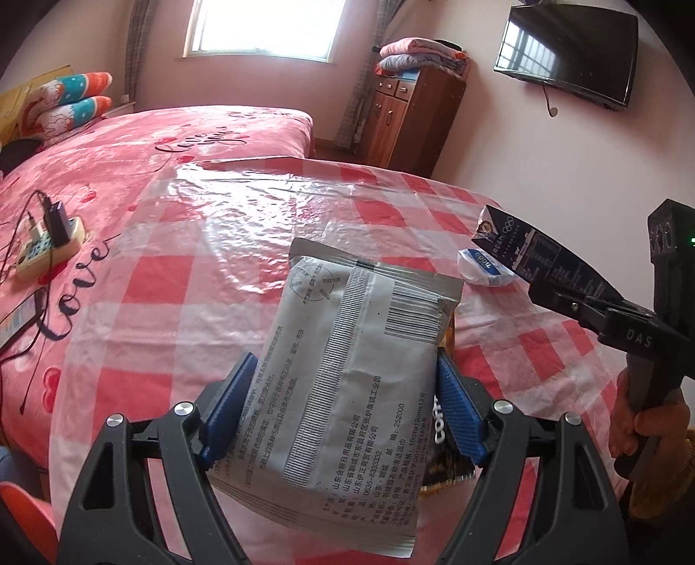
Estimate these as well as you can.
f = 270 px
Find the depth of pixel (391, 238). Measure in inches. About 11.2in.
is the camera less than 50in away from pixel (316, 124)
Yes or no? no
farther from camera: pixel (357, 54) or pixel (451, 287)? My answer is pixel (357, 54).
Work out which of pixel (385, 442) and pixel (467, 174) is closer to the camera. Pixel (385, 442), I think.
Report the depth value at pixel (280, 463). Measure in inches. It's roughly 3.0in from the lens.
